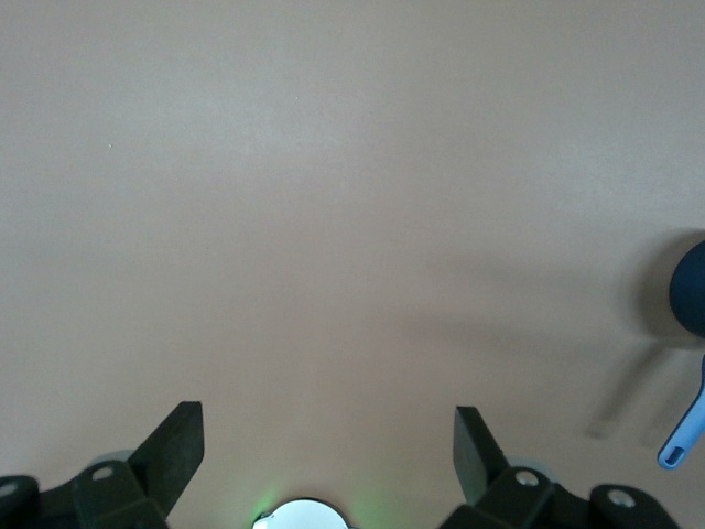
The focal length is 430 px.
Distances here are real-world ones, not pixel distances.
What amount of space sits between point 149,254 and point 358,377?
376mm

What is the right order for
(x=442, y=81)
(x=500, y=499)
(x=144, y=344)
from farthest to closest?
(x=144, y=344), (x=442, y=81), (x=500, y=499)

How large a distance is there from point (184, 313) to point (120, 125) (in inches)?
11.59

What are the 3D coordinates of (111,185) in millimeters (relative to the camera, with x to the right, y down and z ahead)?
(-367, -126, 637)

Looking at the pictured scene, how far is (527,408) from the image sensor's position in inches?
26.25

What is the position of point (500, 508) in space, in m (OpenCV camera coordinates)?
(0.032, 0.053, 0.093)

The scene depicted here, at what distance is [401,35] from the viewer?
1.896 ft

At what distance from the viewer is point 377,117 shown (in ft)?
1.97

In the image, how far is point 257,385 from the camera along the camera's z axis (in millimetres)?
684

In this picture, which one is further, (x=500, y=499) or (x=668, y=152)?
(x=668, y=152)

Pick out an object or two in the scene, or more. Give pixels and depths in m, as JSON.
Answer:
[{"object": "blue handle", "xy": [685, 432], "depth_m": 0.553}]

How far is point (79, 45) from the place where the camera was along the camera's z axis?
23.72 inches

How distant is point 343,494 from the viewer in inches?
28.08

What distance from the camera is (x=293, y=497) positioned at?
72.0cm

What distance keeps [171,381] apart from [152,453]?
64.1 cm

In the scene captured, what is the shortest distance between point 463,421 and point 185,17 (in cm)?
65.9

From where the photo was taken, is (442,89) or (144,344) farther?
(144,344)

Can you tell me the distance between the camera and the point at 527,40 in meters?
0.57
